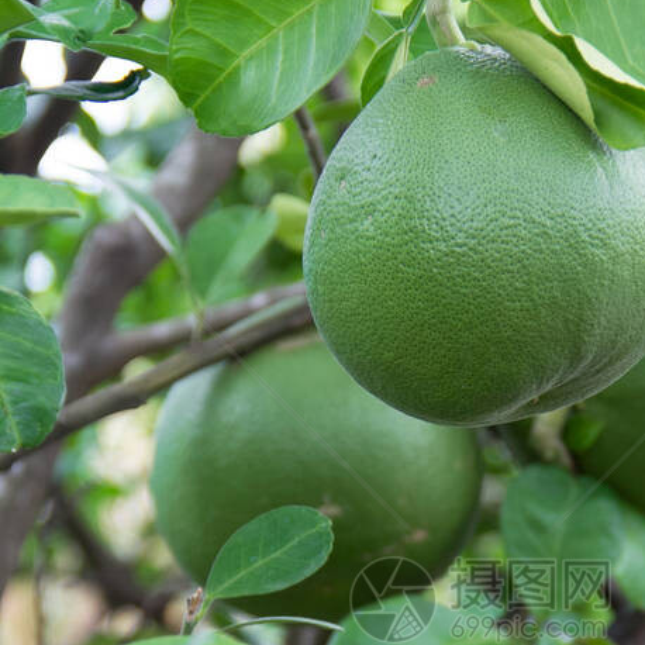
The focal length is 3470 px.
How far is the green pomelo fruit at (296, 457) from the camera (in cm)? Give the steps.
Opposite edges: (150, 477), (481, 477)
Physical size ≈ 12.2 cm
Apparent size = 481 - 150 = 331 px
Depth = focal length × physical size / apparent size = 3470 × 12.2 / 331 = 127.9 cm
